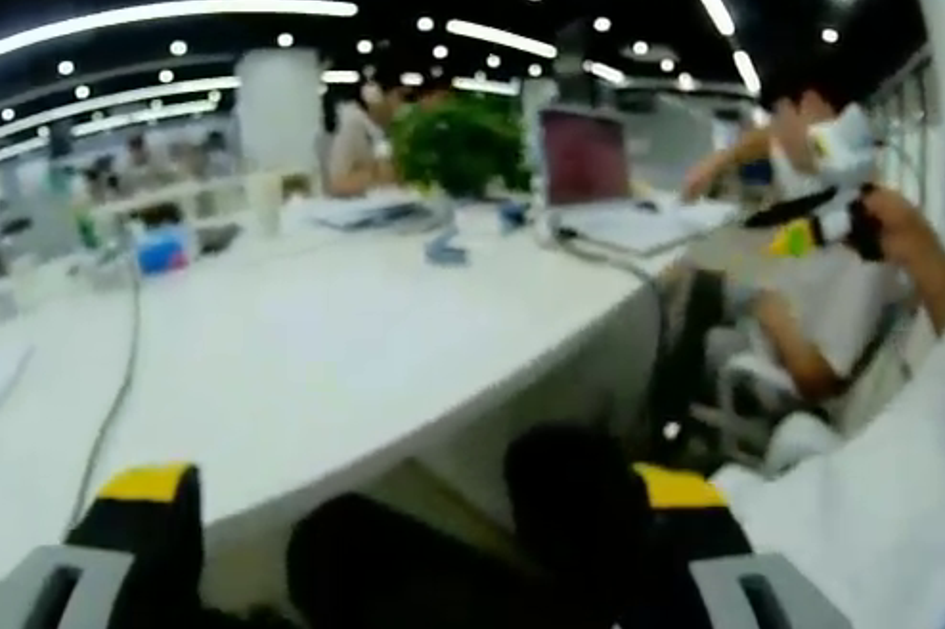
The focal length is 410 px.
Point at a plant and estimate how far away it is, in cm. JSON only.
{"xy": [456, 144], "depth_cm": 79.1}
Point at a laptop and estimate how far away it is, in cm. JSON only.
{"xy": [588, 155], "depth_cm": 86.5}
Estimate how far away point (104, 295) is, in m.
0.559
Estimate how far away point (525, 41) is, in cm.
493.0
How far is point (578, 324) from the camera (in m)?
0.422
